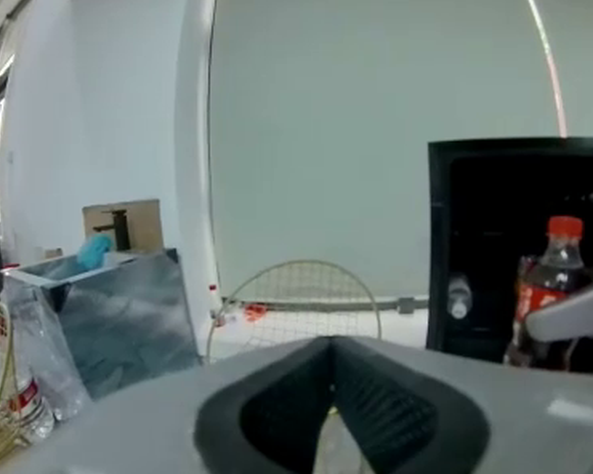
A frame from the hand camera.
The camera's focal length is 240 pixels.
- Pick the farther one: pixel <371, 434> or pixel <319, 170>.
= pixel <319, 170>
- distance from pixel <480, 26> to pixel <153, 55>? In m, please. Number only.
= 1.613
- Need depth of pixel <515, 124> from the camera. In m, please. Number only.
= 0.772
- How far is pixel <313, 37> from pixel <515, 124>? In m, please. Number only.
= 1.038
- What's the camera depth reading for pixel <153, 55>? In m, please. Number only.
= 0.905
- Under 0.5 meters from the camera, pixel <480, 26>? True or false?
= false
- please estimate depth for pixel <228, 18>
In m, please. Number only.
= 1.003
